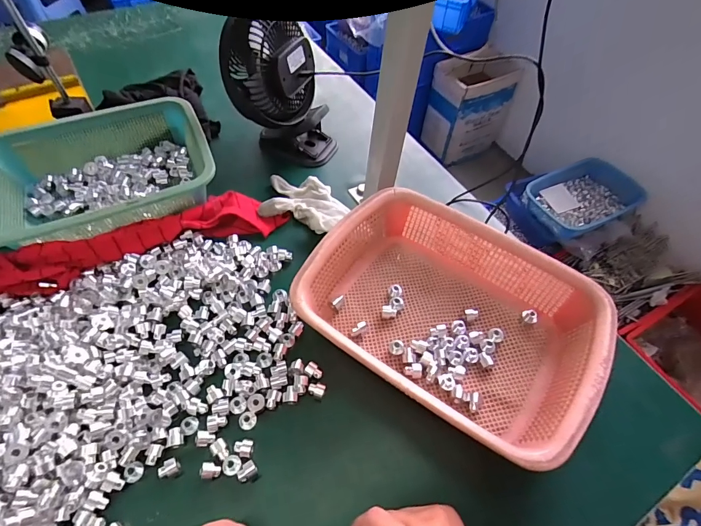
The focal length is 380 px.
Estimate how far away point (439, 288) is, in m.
0.380
